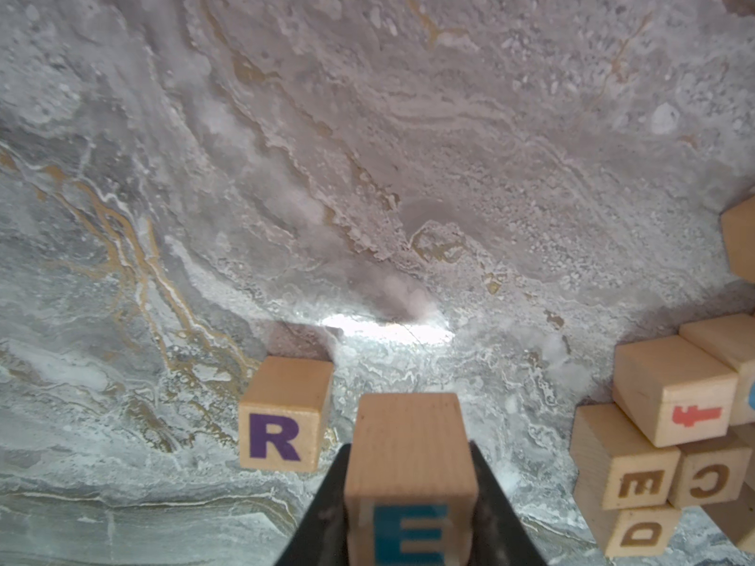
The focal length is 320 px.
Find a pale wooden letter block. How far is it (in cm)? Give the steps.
Position in the image: (283, 405)
Opposite edges: (238, 409), (327, 418)
Apparent span = sqrt((327 - 238)^2 + (418 - 409)^2) = 89 px
Real span ≈ 3.1 cm
Distance from the camera = focal length * real span / apparent span = 320 * 3.1 / 89 = 11.1 cm
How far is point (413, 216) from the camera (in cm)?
12.5
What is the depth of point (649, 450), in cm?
13.3
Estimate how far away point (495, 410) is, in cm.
15.7
